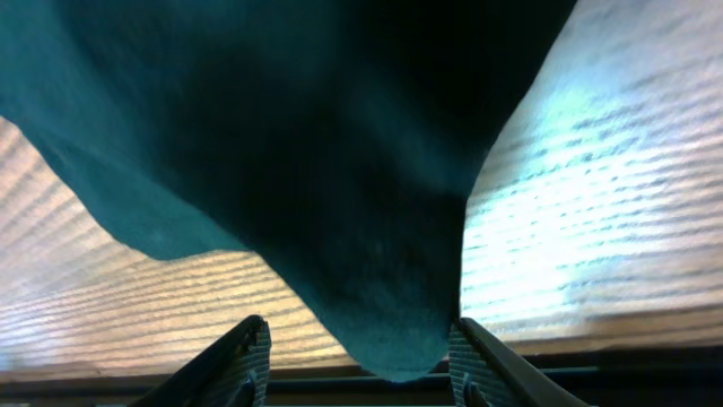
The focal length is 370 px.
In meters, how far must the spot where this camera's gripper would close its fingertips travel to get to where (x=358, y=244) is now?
0.024

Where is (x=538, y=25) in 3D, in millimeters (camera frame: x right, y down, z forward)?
(35, -34, 71)

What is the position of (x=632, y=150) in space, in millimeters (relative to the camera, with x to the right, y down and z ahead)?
(65, -12, 87)

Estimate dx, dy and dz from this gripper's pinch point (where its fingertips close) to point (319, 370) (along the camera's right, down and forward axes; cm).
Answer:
(-2.0, 5.0, 9.1)

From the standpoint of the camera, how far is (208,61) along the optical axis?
8.1 cm

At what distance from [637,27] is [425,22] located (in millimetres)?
42

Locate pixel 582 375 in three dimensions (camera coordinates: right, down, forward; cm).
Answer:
(7.3, 5.6, 11.8)

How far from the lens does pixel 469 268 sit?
4.75 inches

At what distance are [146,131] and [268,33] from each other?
0.131 feet

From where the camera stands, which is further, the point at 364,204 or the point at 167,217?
the point at 167,217

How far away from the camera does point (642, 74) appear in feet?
0.252

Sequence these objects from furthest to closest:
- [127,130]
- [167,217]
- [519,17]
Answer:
[167,217]
[127,130]
[519,17]

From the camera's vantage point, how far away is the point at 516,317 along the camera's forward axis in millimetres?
131

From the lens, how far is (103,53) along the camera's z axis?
3.30 inches

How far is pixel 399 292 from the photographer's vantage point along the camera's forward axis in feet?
0.325

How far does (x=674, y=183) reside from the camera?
0.293ft

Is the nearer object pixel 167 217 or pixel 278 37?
pixel 278 37

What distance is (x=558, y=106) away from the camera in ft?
0.276

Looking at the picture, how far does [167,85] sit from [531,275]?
0.384ft

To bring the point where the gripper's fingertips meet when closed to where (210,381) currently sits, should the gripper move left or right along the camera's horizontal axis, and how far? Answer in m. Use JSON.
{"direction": "left", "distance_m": 0.025}

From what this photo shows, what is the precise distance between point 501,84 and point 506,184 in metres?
0.030

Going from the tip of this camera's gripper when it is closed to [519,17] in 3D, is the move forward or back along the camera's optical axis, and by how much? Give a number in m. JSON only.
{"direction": "back", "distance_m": 0.025}

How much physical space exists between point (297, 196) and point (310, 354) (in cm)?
11.6

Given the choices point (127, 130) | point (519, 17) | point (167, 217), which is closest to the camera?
point (519, 17)

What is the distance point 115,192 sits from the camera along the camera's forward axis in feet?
0.377

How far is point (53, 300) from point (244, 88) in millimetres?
200
